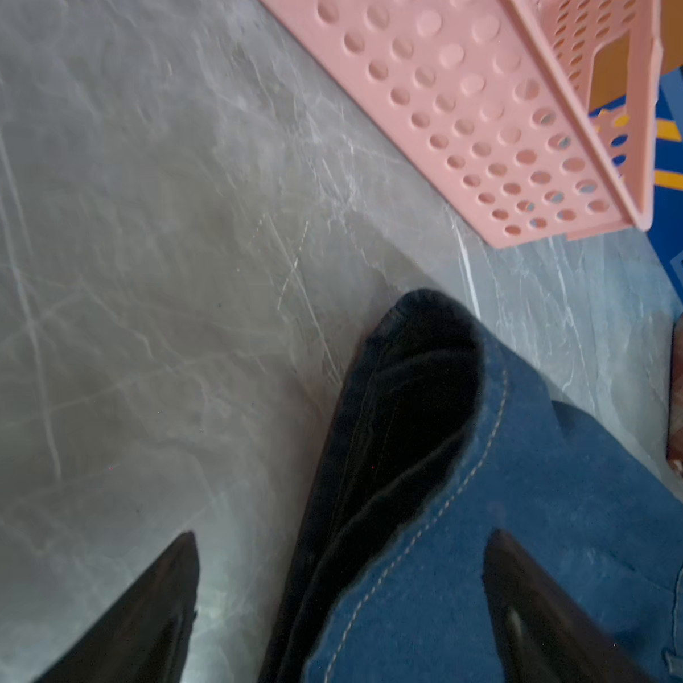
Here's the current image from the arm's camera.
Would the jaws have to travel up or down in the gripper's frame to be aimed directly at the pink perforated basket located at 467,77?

It's up.

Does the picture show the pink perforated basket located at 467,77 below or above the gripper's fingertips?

In the picture, the pink perforated basket located at 467,77 is above the gripper's fingertips.

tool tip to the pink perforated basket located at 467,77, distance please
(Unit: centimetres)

It's 17.0 centimetres.

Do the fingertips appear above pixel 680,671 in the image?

Yes.

